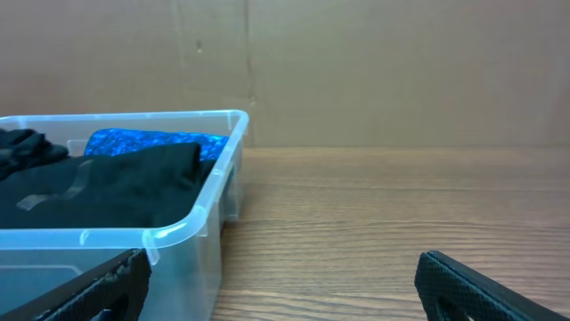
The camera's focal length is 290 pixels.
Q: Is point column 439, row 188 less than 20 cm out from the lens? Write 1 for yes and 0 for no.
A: 0
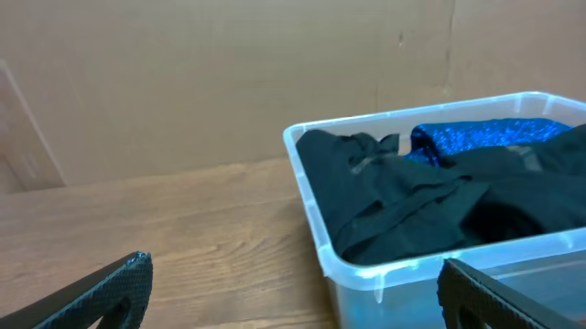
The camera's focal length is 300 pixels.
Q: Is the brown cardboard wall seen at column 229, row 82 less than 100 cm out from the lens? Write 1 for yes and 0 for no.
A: 1
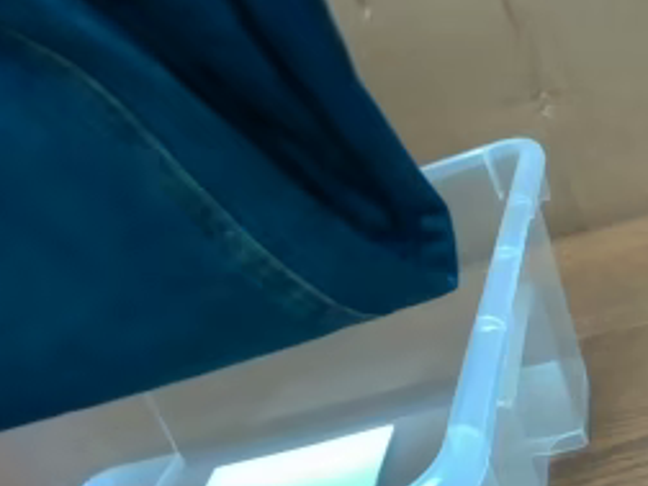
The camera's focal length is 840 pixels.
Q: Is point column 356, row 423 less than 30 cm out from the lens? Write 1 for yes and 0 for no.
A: 0
